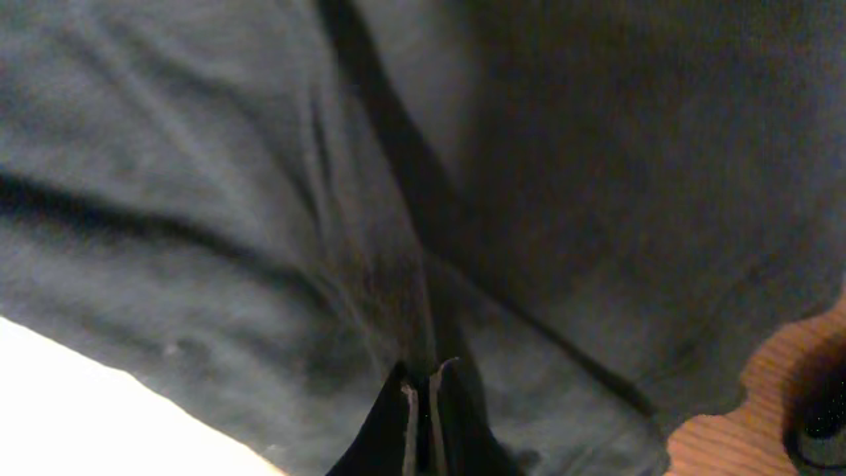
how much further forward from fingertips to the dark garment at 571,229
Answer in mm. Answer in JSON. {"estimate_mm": 48}
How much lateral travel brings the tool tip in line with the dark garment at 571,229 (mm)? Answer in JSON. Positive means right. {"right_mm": 46}
